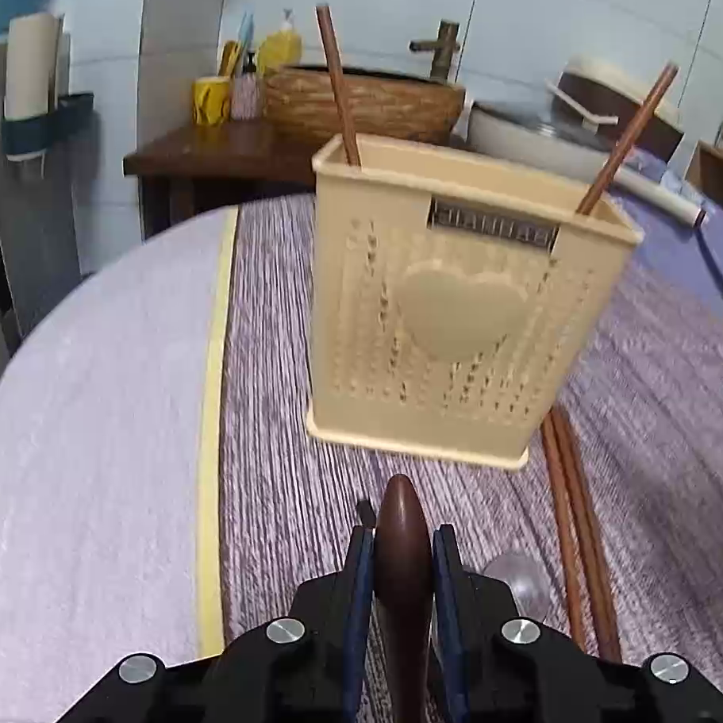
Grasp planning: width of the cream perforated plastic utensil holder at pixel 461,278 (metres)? roughly 0.129 metres
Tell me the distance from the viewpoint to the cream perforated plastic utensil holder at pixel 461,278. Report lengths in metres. Maybe 0.199 metres.
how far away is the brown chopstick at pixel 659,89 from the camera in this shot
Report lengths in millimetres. The brown chopstick at pixel 659,89 sits about 197 millimetres away.
